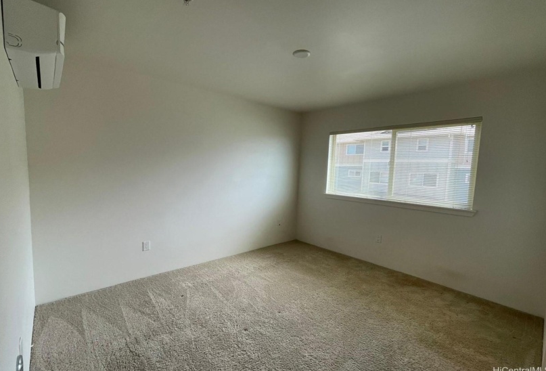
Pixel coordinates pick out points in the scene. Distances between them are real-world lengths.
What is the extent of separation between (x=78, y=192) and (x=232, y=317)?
6.57 feet

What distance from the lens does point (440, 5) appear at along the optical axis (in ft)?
4.91

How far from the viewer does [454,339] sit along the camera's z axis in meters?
2.05

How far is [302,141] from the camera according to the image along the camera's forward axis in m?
4.63

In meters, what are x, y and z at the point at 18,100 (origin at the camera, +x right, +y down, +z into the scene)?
(-1.91, -0.64, 1.79)

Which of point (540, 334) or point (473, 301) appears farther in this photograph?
point (473, 301)

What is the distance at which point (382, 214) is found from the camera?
140 inches

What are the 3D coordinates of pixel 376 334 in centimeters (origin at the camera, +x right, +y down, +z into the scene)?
(88, 127, 208)

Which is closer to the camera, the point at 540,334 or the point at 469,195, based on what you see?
the point at 540,334

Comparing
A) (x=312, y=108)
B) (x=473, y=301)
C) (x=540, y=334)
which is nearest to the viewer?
(x=540, y=334)

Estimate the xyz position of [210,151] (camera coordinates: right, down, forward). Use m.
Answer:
(-0.90, -0.49, 3.44)

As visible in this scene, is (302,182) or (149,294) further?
(302,182)

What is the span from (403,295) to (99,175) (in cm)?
361

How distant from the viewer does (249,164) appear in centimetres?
393

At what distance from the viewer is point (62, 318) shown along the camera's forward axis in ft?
6.95

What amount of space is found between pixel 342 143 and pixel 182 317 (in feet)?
10.9

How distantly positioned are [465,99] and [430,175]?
3.09 ft

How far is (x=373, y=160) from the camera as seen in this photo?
12.1 feet

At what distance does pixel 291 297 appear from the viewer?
2.64 metres

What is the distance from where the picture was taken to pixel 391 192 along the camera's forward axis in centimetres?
350

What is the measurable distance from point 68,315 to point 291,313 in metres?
2.03

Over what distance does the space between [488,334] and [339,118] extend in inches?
124

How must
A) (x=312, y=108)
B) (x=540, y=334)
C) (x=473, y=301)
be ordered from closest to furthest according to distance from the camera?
1. (x=540, y=334)
2. (x=473, y=301)
3. (x=312, y=108)
